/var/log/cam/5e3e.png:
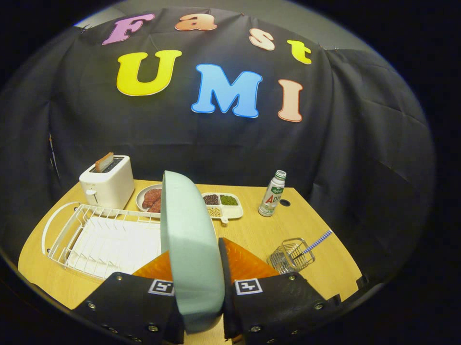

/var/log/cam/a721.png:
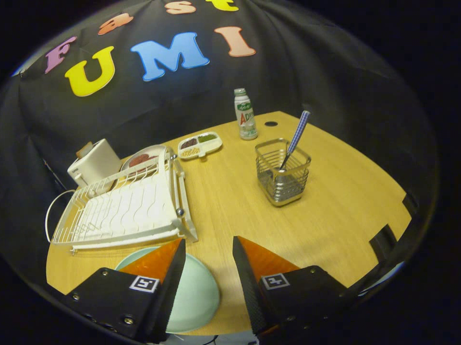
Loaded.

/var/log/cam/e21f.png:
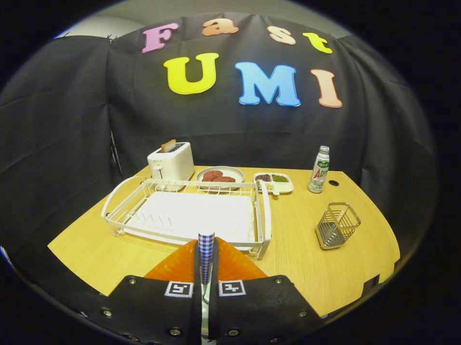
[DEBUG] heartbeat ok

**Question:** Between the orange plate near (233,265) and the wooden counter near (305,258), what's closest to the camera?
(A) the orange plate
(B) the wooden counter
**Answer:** (A)

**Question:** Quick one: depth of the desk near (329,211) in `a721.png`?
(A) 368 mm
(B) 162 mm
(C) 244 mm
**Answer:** (C)

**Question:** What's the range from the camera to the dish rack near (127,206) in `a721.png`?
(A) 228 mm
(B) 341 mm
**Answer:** (B)

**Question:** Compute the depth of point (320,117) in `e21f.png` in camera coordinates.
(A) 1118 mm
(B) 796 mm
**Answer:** (B)

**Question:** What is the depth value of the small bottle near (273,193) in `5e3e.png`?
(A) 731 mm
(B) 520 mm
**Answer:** (B)

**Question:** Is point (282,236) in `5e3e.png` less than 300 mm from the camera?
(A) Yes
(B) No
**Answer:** (B)

